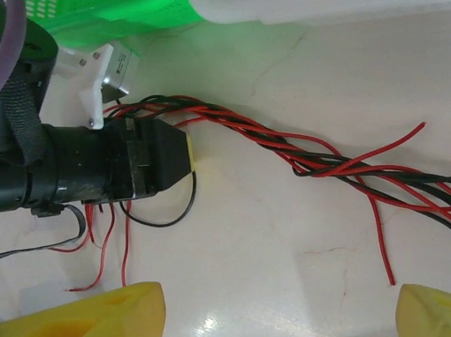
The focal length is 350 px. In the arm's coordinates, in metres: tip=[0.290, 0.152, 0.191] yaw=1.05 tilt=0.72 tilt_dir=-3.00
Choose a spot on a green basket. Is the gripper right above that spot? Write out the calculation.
Green basket: at (113, 14)
Where the gripper would land: (398, 239)
Gap right in the picture ≈ -0.195 m
Gap up in the picture ≈ 0.174 m
Picture right, in the arm's axes = (cos(yaw), sin(yaw)) = (cos(1.05), sin(1.05)) = (0.498, 0.867)
Picture up, in the arm's axes = (-sin(yaw), cos(yaw)) = (-0.867, 0.498)
Move = gap right × picture right + gap up × picture up = -0.195 × (0.498, 0.867) + 0.174 × (-0.867, 0.498) = (-0.248, -0.082) m
New position = tip + move = (0.290, 0.152) + (-0.248, -0.082) = (0.042, 0.070) m
Length of the move = √((-0.248)² + (-0.082)²) = 0.261 m
Lined up (within 0.02 m)? 0.261 ≥ 0.02, so no
